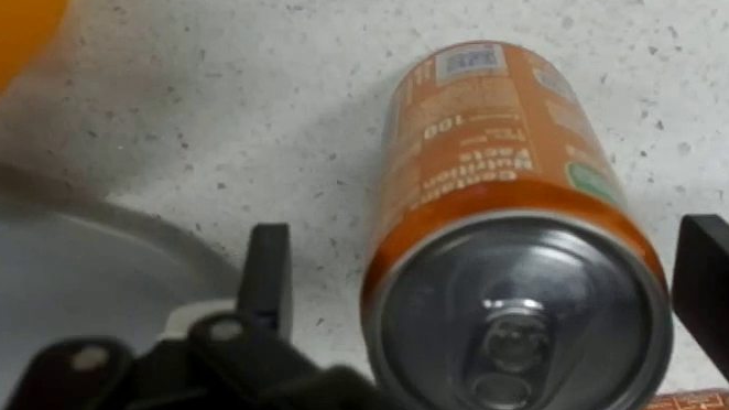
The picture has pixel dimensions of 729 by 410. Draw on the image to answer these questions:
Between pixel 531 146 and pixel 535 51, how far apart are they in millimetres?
80

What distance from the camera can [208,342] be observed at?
0.112 m

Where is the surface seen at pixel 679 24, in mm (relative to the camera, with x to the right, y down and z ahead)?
(86, -49, 221)

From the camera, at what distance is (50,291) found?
0.272 metres

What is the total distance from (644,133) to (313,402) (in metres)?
0.172

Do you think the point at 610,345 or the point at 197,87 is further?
the point at 197,87

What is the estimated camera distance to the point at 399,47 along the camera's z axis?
0.750 ft

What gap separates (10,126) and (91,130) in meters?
0.027

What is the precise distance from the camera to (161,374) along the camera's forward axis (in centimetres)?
11.3

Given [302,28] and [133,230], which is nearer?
[302,28]

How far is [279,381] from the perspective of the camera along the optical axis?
0.101 meters

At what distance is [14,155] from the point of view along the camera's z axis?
25.2cm

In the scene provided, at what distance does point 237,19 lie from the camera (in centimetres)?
22.7

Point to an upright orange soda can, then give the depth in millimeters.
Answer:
(493, 132), 161 millimeters

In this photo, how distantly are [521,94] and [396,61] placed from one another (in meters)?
0.057

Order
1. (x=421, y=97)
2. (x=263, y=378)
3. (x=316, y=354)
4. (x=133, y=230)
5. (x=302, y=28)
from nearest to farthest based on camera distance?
(x=263, y=378), (x=421, y=97), (x=302, y=28), (x=133, y=230), (x=316, y=354)

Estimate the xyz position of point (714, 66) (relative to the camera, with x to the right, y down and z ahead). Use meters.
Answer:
(0.097, -0.039, 0.225)

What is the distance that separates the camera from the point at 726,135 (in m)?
0.234
